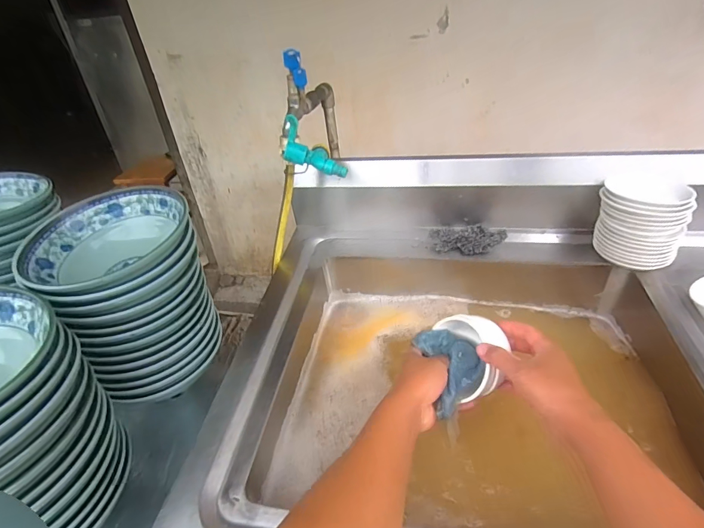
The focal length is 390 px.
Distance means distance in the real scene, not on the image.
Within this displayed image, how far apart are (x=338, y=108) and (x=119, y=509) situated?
3.964ft

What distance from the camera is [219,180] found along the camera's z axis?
1.486 meters

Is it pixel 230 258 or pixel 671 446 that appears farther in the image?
pixel 230 258

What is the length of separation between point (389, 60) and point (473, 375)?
3.421 ft

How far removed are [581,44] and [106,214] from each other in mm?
1196

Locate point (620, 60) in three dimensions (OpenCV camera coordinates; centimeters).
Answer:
(71.6, -54.3, 103.5)

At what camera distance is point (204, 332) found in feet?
1.713

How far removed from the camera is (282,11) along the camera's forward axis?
119.8cm

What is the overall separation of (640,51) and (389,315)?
3.284 ft

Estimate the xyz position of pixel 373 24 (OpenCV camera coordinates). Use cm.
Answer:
(6.6, -72.2, 116.8)

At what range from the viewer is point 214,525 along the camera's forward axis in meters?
0.377

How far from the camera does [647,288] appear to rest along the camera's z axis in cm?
54.8

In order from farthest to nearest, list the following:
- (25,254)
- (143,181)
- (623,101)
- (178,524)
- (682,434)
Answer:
1. (143,181)
2. (623,101)
3. (682,434)
4. (25,254)
5. (178,524)

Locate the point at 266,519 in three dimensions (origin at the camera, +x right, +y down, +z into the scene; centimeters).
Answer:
(-8.5, 25.2, 38.3)

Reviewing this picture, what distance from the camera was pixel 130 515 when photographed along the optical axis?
442 mm

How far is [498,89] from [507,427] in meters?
1.004

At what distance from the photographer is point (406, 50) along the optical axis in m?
1.171

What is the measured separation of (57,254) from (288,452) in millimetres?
374

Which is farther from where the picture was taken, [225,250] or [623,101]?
[225,250]

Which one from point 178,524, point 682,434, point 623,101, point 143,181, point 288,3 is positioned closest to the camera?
point 178,524

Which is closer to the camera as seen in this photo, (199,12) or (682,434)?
(682,434)

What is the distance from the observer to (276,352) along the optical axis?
21.03 inches

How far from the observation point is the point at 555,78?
1.093 m
